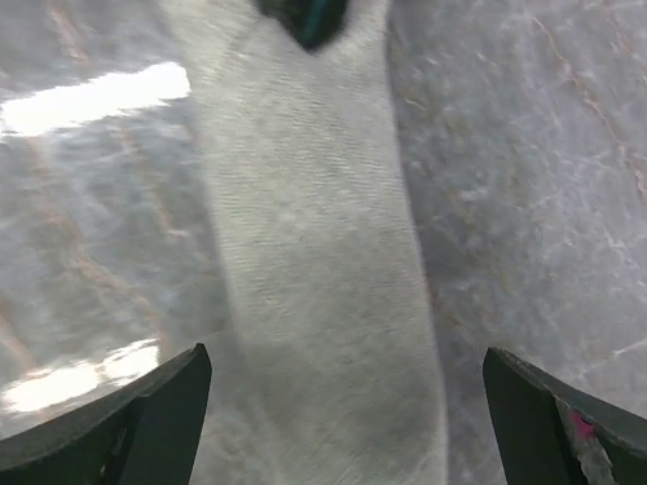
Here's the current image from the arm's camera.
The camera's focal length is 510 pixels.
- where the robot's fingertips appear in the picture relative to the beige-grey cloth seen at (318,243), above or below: Below.
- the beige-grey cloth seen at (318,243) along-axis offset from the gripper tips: 4.3 centimeters.
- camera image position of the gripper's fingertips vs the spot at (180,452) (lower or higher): Higher.
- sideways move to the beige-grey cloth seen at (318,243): Left by 0.9 centimeters.
